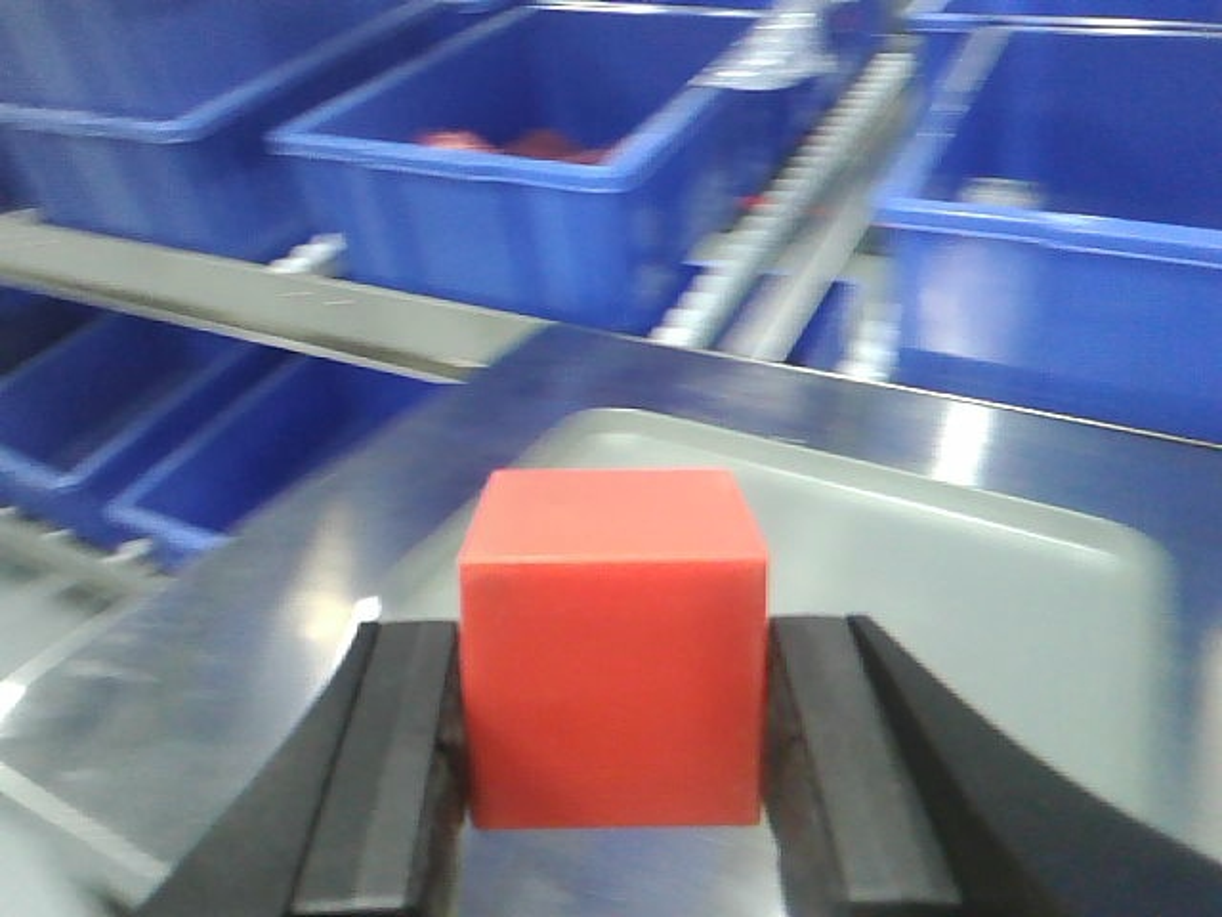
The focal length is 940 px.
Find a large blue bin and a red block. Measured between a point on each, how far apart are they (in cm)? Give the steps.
Large blue bin: at (1054, 191), depth: about 97.9 cm
Red block: at (613, 640), depth: about 10.6 cm
Offset across the image: about 52.8 cm
Depth offset = 97.9 - 10.6 = 87.3 cm
Distance = sqrt(offset across the image^2 + depth offset^2) = sqrt(52.8^2 + 87.3^2) = 102.0 cm
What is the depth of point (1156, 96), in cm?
83.8
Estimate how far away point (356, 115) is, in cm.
94.3
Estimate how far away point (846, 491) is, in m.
0.544
